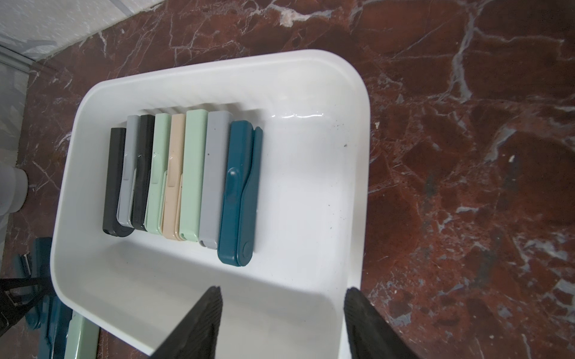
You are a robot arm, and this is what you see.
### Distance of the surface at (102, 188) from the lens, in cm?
Approximately 27.4 centimeters.

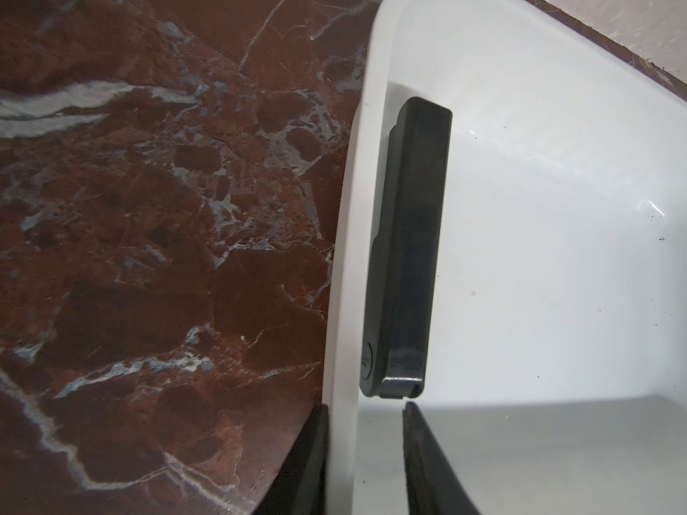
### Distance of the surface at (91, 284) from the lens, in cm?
Approximately 13.1 centimeters.

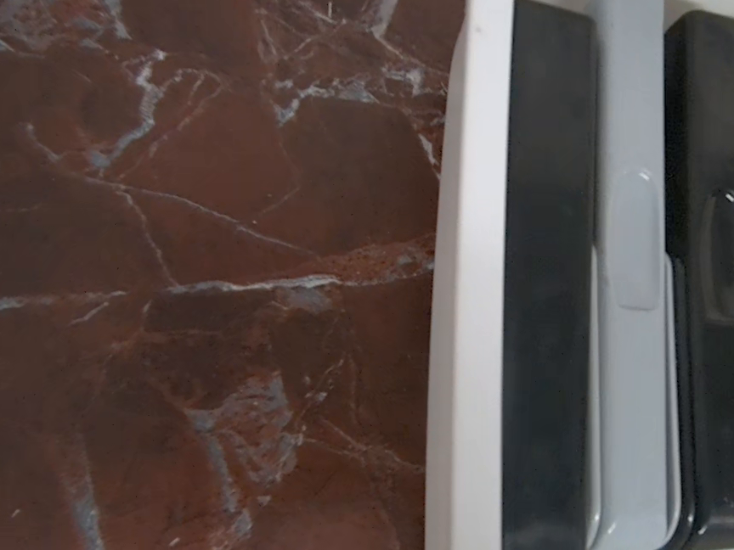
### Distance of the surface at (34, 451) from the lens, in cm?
Approximately 14.7 centimeters.

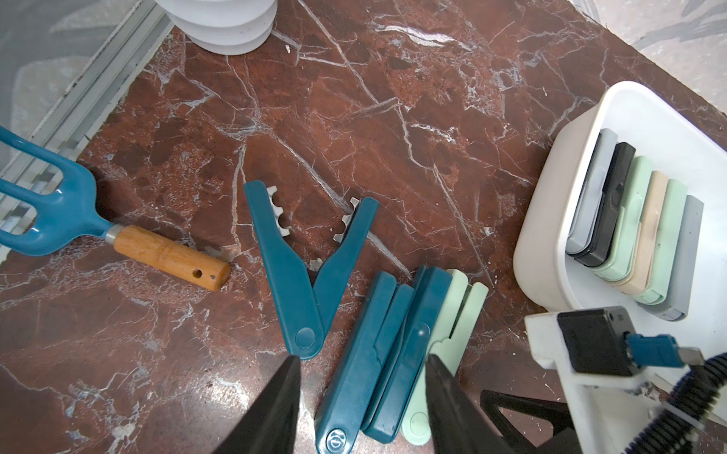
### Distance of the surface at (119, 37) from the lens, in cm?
Approximately 24.0 centimeters.

